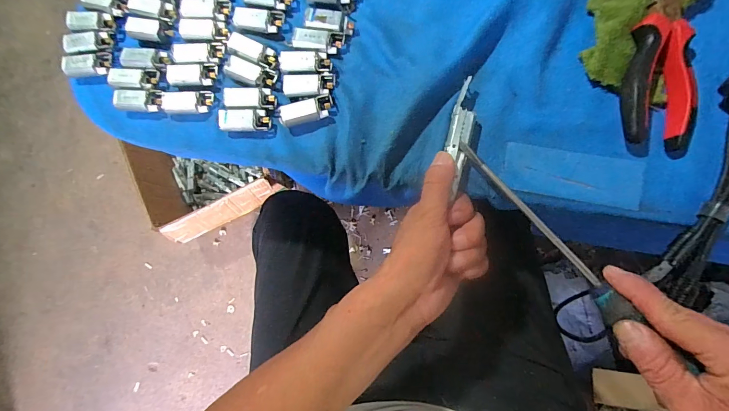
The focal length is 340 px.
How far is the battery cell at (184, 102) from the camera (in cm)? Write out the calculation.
Endpoints: (161, 102), (213, 102)
Actual span: about 4.9 cm
Span in pixels = 213 - 161 = 52 px
Distance = focal length * actual span / span in pixels = 340 * 4.9 / 52 = 32.0 cm
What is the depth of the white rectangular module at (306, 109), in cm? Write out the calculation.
Endpoints: (279, 117), (333, 103)
Actual span: about 5.0 cm
Span in pixels = sqrt((333 - 279)^2 + (117 - 103)^2) = 56 px
Distance = focal length * actual span / span in pixels = 340 * 5.0 / 56 = 30.4 cm
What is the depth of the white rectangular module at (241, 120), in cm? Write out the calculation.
Endpoints: (217, 120), (271, 120)
Actual span: about 4.9 cm
Span in pixels = 271 - 217 = 54 px
Distance = focal length * actual span / span in pixels = 340 * 4.9 / 54 = 30.9 cm
